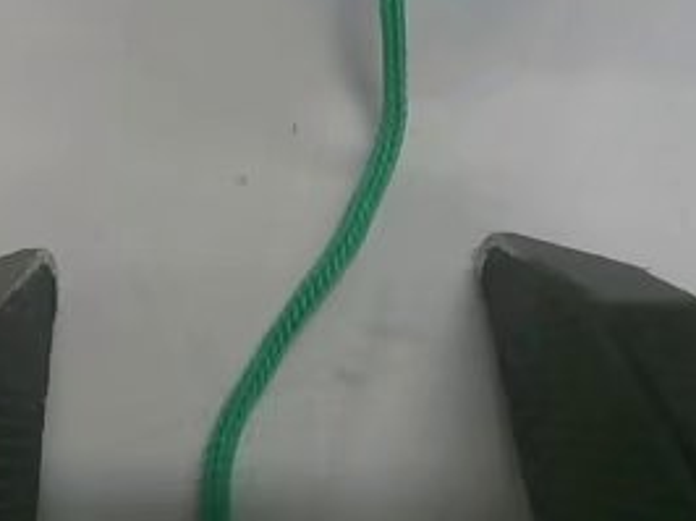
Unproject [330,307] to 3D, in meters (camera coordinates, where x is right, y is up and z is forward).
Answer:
(-0.002, -0.004, 0.101)

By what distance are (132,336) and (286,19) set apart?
0.039 metres

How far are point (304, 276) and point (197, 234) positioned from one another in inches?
0.45

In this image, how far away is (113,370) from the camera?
97mm

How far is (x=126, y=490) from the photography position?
9.3 centimetres

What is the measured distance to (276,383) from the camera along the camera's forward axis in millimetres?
98

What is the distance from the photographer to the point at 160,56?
0.109m

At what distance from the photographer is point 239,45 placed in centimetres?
11.1

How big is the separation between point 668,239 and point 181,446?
0.052 metres

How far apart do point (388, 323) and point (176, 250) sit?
2.2 centimetres

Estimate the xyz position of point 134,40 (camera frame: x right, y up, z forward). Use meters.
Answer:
(-0.023, 0.024, 0.110)

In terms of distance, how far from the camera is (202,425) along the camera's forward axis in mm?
96

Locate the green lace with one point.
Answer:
(349, 215)

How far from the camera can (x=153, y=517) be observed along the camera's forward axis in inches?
3.62

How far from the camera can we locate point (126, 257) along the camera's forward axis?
0.101m
